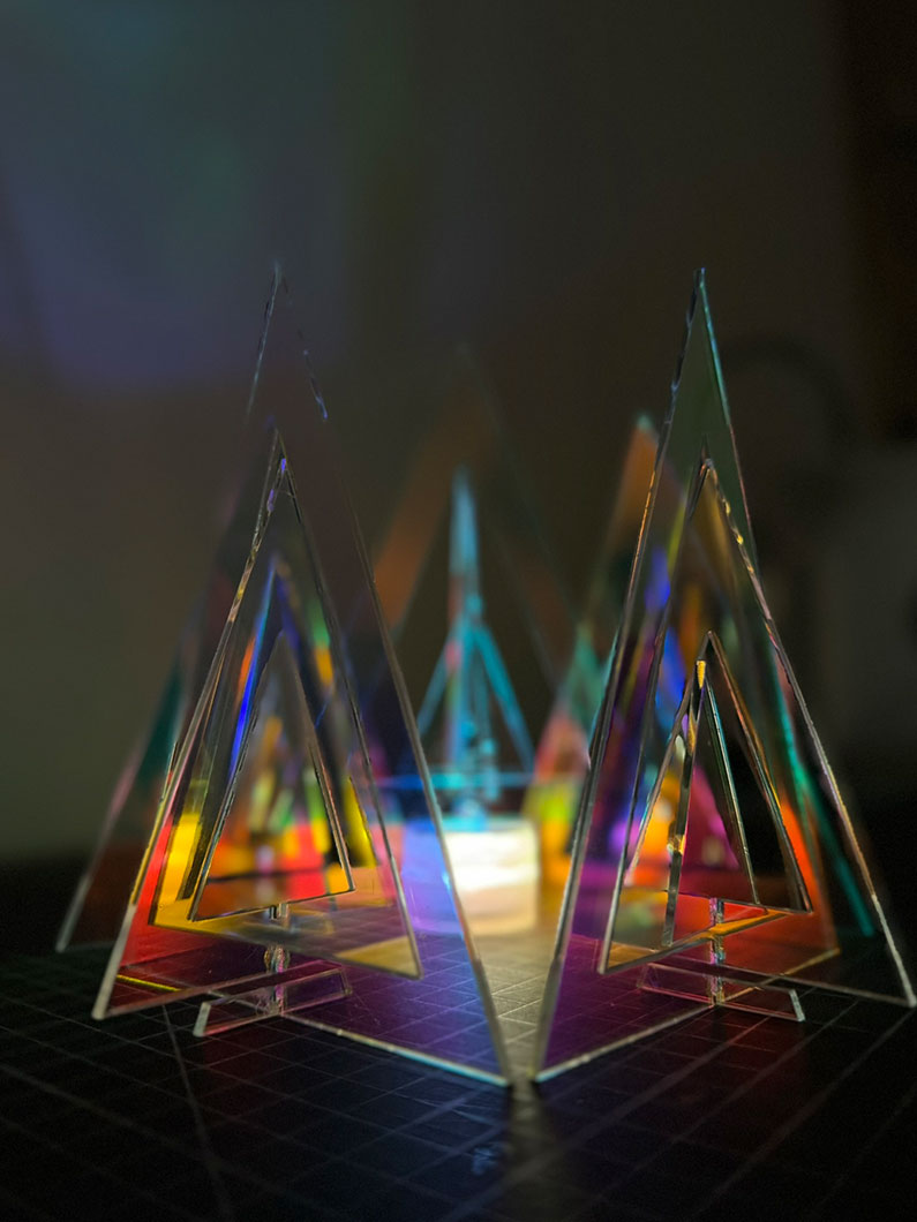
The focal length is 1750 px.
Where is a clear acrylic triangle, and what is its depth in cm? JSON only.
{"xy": [351, 770], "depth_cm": 34.0}
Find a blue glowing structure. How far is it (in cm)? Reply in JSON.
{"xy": [471, 683], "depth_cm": 50.4}
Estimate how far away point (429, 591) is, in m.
0.51
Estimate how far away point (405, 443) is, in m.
0.50
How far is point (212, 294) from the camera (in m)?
0.46
